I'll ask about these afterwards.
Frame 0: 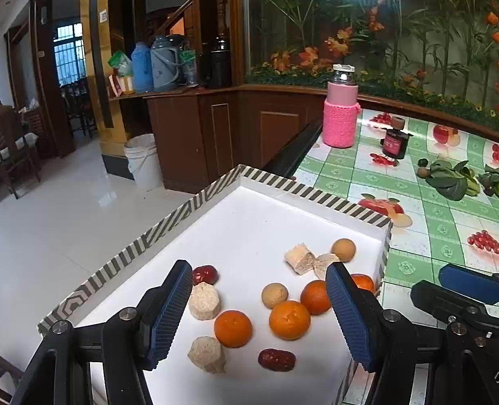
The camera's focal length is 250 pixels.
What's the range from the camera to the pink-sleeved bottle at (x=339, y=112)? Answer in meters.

0.480 m

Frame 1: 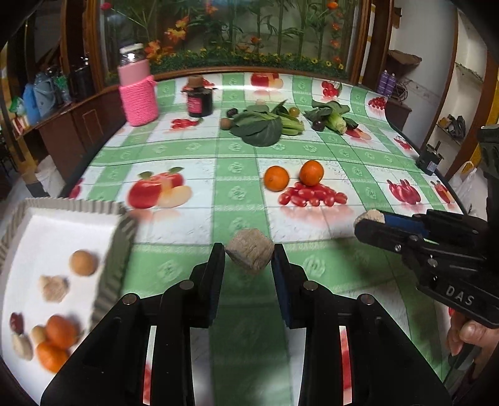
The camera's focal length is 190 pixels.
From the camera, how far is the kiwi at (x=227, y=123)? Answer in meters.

0.324 m

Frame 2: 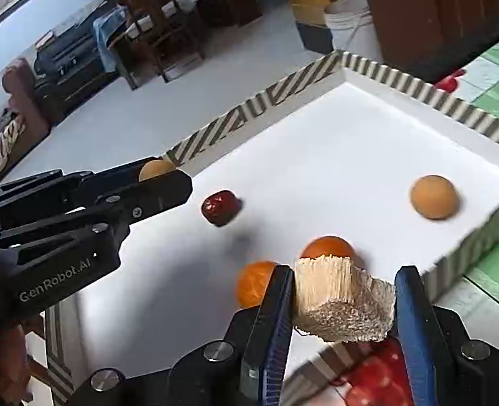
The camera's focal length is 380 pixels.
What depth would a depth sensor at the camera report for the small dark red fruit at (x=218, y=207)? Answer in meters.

0.281 m

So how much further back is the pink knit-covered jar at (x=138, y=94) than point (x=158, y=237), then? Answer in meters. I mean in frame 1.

0.116 m

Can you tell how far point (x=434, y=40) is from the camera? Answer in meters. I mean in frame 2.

1.311 m

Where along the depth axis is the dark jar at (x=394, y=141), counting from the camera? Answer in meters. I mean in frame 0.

0.469 m

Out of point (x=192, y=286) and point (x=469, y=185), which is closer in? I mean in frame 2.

point (x=469, y=185)

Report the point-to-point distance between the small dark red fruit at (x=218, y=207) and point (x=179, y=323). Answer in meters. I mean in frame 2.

0.088 m

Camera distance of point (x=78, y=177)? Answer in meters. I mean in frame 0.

2.136 m

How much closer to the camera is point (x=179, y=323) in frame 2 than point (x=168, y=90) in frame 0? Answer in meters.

1.128 m

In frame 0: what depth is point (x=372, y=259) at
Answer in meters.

0.256 m

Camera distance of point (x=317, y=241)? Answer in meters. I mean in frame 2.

0.205 m

